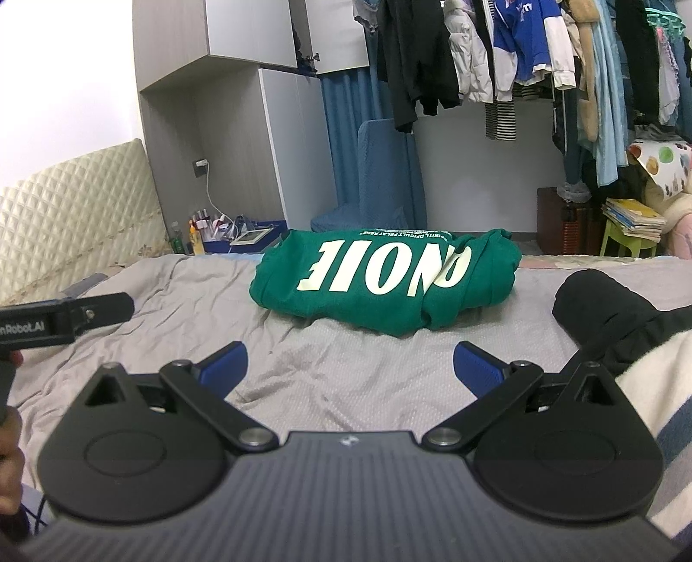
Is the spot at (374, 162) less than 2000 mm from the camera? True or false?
True.
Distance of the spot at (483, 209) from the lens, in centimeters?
227.0 cm.
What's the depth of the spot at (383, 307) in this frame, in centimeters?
51.6 cm.
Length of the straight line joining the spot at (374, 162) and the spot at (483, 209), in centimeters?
115.3 cm.
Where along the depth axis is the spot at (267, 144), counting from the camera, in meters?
1.499 m.
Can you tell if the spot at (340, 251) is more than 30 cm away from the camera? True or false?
True.
